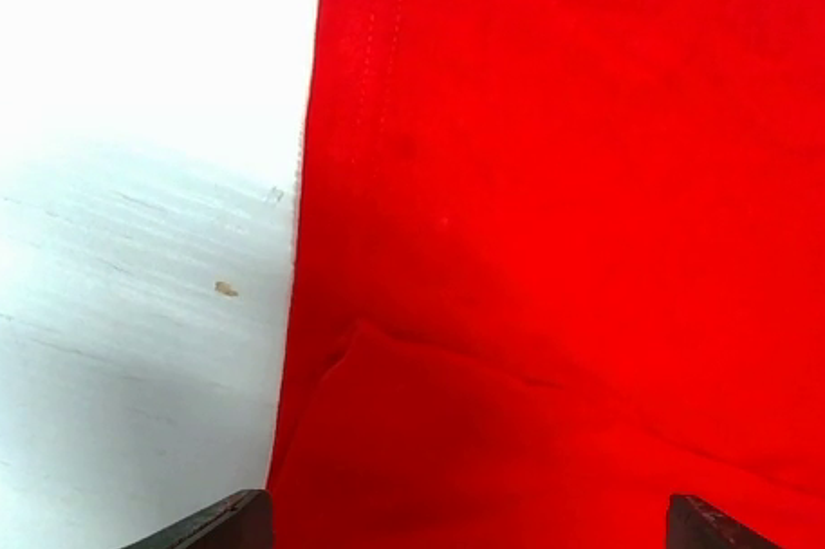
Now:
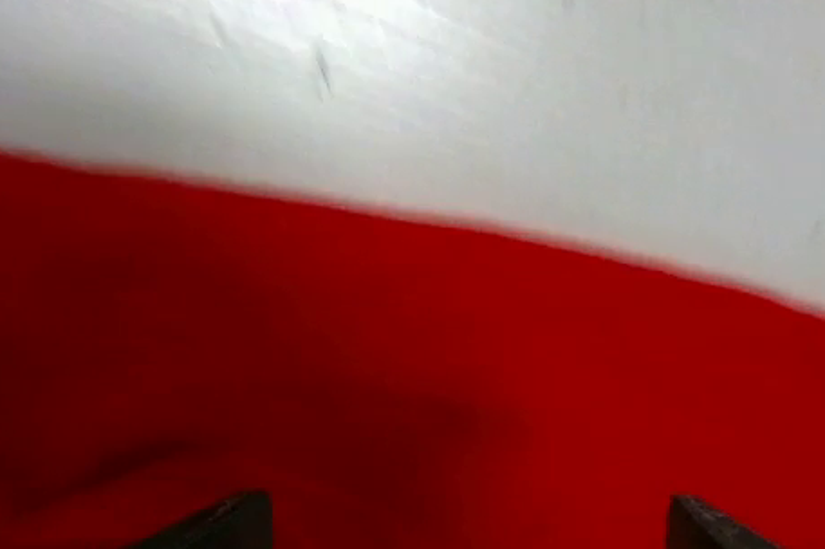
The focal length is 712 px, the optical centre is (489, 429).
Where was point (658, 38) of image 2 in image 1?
out of view
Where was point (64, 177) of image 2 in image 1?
out of view
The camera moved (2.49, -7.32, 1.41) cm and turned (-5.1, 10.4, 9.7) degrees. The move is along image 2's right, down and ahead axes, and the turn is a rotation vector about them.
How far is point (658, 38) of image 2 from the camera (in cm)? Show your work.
In image 1: out of view, so can't triangulate
Estimated depth ≈ 18.0 cm
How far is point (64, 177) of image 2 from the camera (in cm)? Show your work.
In image 1: out of view, so can't triangulate
Estimated depth ≈ 14.1 cm
